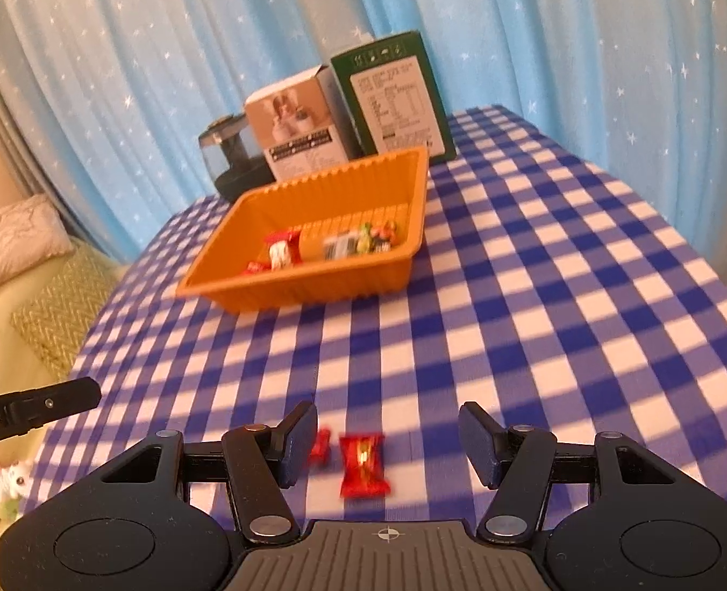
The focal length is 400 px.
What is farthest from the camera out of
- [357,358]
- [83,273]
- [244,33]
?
[83,273]

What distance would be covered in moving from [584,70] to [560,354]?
71.4 centimetres

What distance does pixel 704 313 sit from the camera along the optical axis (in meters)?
0.227

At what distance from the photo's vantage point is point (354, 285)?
37.6 centimetres

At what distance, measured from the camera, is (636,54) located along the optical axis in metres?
0.563

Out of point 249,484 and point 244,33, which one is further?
point 244,33

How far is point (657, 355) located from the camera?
225 millimetres

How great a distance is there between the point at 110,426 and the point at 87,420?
0.213 feet

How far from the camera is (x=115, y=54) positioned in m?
0.827

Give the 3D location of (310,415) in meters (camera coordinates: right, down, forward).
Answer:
(-0.017, 0.037, 0.119)

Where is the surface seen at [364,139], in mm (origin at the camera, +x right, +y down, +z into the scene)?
(0, -221, 541)

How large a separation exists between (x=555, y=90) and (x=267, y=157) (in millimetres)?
618

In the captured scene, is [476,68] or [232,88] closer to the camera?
[476,68]

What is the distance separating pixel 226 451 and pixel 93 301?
4.612 ft

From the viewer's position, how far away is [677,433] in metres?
0.180

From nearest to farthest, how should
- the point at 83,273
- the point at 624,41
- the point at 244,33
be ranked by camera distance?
the point at 624,41 < the point at 244,33 < the point at 83,273

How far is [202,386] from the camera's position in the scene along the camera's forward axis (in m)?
0.378

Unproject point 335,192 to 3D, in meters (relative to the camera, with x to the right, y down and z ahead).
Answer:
(-0.037, -0.132, 0.507)

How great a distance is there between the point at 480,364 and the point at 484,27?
69.4 cm

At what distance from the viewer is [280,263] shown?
17.29 inches

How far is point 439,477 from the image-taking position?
0.229m

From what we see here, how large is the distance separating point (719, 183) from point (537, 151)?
2.334 feet

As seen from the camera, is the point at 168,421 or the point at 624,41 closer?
the point at 168,421
